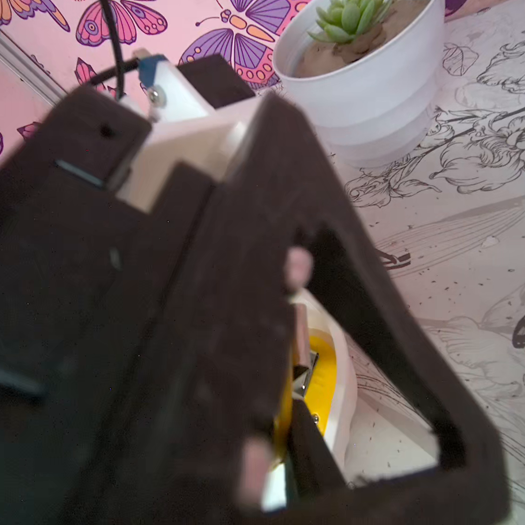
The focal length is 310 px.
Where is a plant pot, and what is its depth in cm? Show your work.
Location: (366, 98)
Opposite edges: (273, 65), (438, 68)
Span in the image = √((438 - 273)² + (68 - 65)²) = 165 px
Actual span ≈ 12.7 cm
Depth = focal length · actual span / span in the image = 310 · 12.7 / 165 = 23.9 cm
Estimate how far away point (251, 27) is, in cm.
46.2
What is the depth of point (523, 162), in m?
0.233
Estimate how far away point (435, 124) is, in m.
0.290
